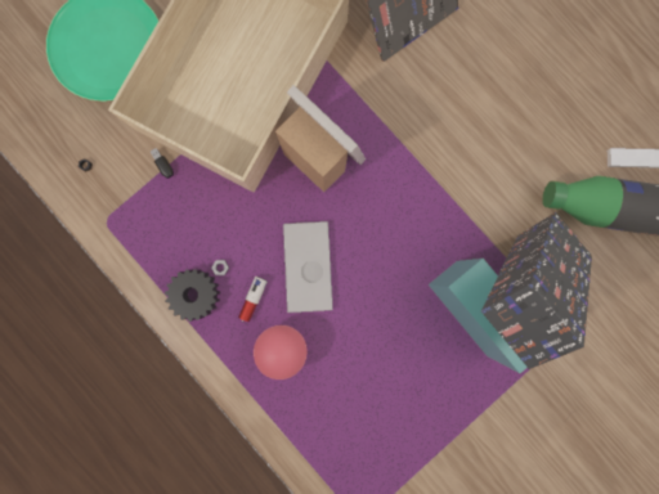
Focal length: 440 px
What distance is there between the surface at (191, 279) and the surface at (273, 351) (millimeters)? 125
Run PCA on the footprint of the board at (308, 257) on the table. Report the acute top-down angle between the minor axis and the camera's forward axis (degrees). 87
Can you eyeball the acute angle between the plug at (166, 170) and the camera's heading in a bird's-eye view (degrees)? 31
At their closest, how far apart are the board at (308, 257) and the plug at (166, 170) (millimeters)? 140
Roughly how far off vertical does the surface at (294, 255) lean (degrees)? 90
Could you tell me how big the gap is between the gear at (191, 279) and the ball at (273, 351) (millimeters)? 60
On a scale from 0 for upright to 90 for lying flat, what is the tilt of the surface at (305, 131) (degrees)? 90
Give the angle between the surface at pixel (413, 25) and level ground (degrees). 60
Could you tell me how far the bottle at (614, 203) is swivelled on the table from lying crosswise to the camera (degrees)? 9
